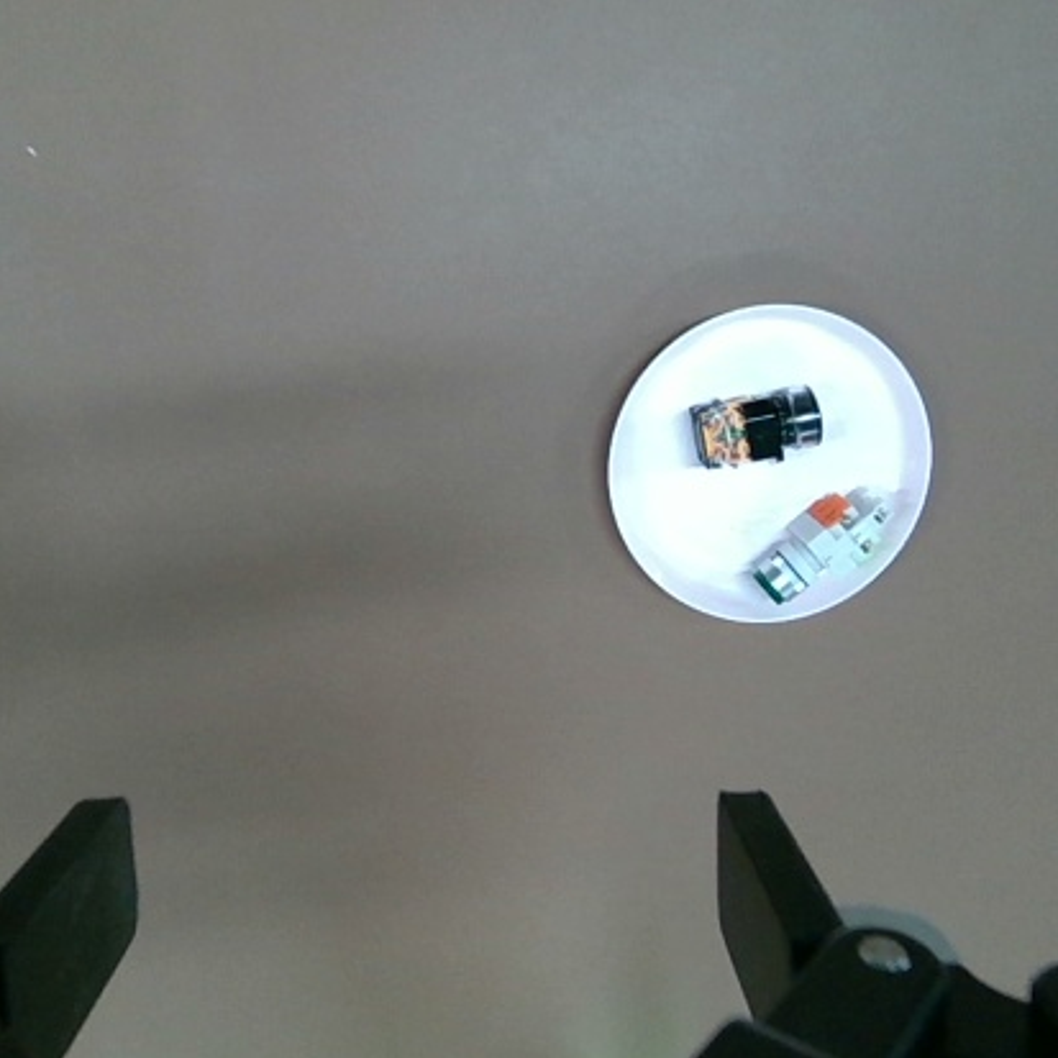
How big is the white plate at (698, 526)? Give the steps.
True size ≈ 18.5 cm
Opposite edges: (653, 579), (885, 347)
Size in the image = √((885 − 653)² + (579 − 347)²) = 328 px
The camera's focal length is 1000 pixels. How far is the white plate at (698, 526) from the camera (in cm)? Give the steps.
Depth = focal length × true size ÷ size in the image = 1000 × 18.5 ÷ 328 = 56.4 cm
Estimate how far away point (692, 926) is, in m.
0.64
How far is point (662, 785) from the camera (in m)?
0.62
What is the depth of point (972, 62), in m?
0.53
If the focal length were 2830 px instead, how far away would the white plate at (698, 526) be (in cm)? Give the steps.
Depth = focal length × true size ÷ size in the image = 2830 × 18.5 ÷ 328 = 159.6 cm
